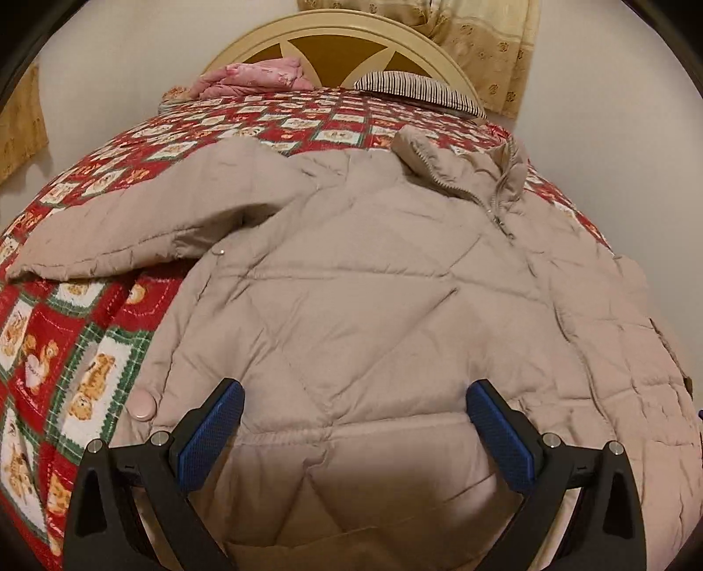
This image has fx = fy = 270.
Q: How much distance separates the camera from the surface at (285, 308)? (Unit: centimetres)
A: ~13.2 cm.
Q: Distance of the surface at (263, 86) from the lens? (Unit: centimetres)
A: ~86.1 cm.
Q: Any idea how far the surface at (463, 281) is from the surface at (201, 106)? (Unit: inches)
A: ~44.7 in.
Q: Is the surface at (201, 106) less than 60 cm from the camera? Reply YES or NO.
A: NO.
